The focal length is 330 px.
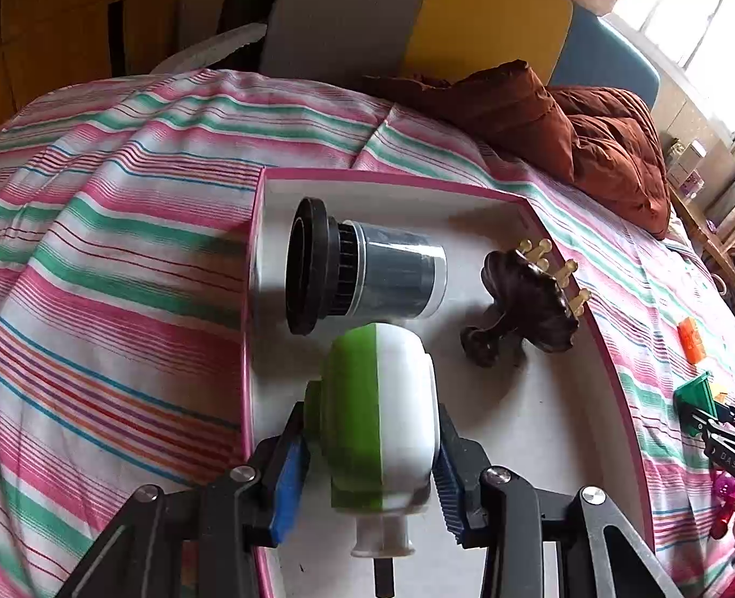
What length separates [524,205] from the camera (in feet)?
0.710

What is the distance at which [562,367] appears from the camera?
0.571ft

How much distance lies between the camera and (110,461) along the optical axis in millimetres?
99

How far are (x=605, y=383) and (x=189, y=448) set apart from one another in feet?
0.711

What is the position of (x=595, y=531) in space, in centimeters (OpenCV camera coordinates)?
(5.0, 4.9, 4.5)

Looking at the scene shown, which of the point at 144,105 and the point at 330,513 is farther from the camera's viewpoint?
the point at 144,105

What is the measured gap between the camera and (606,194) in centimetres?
33.4

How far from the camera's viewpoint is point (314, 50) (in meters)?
0.674

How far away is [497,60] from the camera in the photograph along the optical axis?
631 mm

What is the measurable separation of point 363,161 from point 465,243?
98 mm

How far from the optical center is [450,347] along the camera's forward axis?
164 mm

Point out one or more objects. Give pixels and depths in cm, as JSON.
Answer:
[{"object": "black-capped cylinder", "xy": [366, 285], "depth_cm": 12.7}, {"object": "green-and-white plastic bottle", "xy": [379, 422], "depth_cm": 8.5}, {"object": "pink-rimmed white tray", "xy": [478, 193], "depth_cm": 21.1}]

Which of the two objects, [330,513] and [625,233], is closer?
[330,513]

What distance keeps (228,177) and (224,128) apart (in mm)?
80

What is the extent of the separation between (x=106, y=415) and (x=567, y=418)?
241 mm

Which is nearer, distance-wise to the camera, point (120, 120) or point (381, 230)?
point (381, 230)

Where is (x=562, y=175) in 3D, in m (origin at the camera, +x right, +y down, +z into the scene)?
(0.227, -0.149, 0.319)

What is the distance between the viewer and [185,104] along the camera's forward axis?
25.9 centimetres
